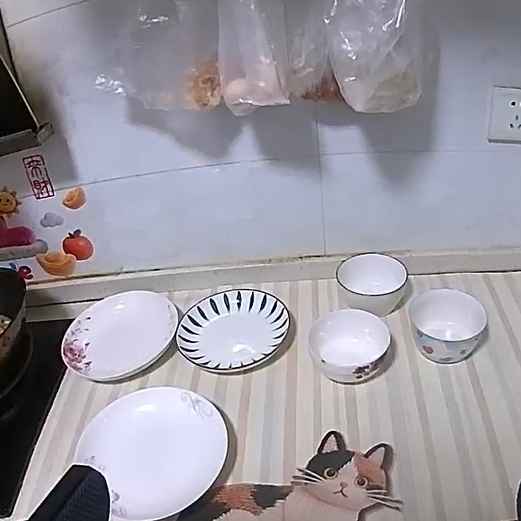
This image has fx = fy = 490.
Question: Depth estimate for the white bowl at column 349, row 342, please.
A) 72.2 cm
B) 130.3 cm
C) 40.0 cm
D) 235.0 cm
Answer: A

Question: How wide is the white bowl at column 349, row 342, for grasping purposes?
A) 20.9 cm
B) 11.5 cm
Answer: B

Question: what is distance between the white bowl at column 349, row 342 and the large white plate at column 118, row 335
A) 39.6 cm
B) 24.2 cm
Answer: A

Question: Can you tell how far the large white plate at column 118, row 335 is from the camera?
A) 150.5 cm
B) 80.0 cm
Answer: B

